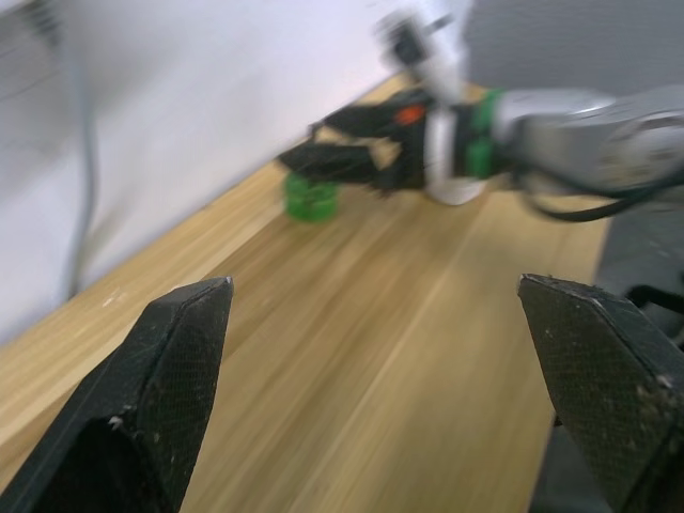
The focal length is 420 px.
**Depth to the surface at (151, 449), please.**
Around 60 millimeters

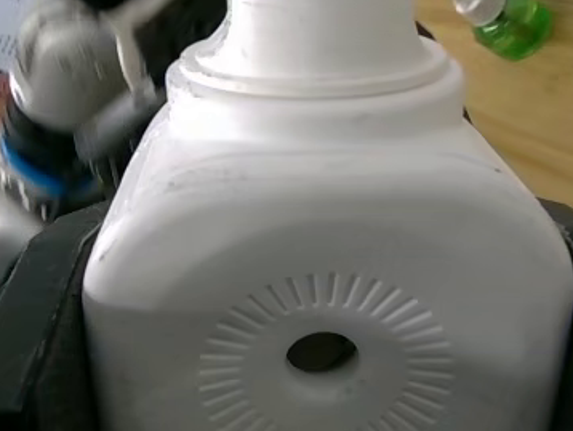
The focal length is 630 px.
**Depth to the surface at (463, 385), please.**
Around 76 millimeters

